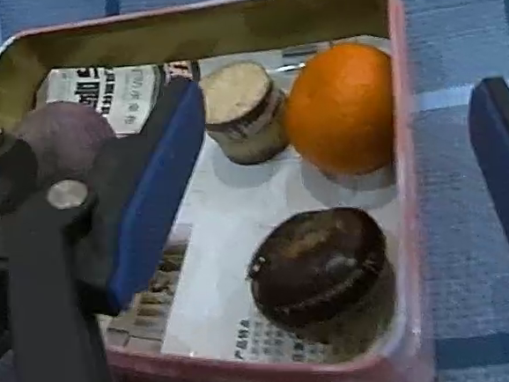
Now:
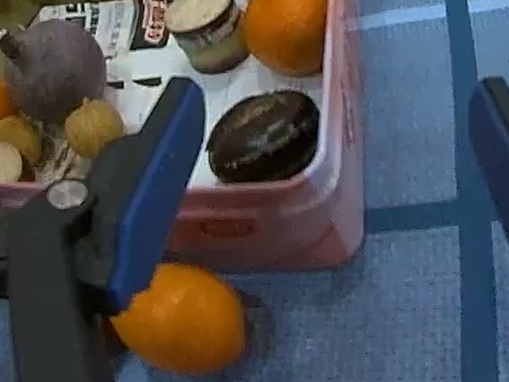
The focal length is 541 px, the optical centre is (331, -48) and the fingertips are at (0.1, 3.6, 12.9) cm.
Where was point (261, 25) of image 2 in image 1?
[308, 121]
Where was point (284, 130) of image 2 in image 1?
[345, 269]
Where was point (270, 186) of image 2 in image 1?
[343, 359]
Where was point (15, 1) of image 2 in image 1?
[20, 63]
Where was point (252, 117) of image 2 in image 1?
[304, 247]
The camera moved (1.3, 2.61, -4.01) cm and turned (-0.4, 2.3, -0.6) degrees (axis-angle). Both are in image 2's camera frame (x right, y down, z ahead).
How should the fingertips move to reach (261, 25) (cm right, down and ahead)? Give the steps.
Match in image 1: (308, 121)
Lens distortion: small
Corrected for the turn = (308, 121) rotated by (0.4, -2.3, 0.6) degrees = (285, 117)
Disparity in y = 117 - 25 = 92 px
Pixels from centre = 117 - (-48) = 165 px
Depth = (focal length * move down - pixels from centre * move ahead) / disparity = (541 * 2.61 - 165 * (-4.01)) / 92 = (1412.01 - (-661.65)) / 92 = 2073.66 / 92 = 22.5 cm
Right of the camera = (x - centre x) * depth / focal length = (261 - 331) * 22.5 / 541 = -2.9 cm
Down from the camera = (y - centre y) * depth / focal length = (25 - (-48)) * 22.5 / 541 = 3.0 cm
From the fingertips = (right, down, depth) - fingertips = (-2.9, 3.0, 22.5) - (0.1, 3.6, 12.9) = (-3.0, -0.6, 9.6) cm
Between the fingers? no
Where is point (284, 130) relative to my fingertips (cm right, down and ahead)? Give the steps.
Match in image 1: (345, 269)
Lens distortion: too large to triangulate
Estimated depth ≈ 16.6 cm
Right of the camera ≈ -1.5 cm
Down from the camera ≈ 5.7 cm
From the fingertips = (right, down, depth) - fingertips = (-1.5, 5.7, 16.6) - (0.1, 3.6, 12.9) = (-1.6, 2.1, 3.7) cm
Between the fingers? no
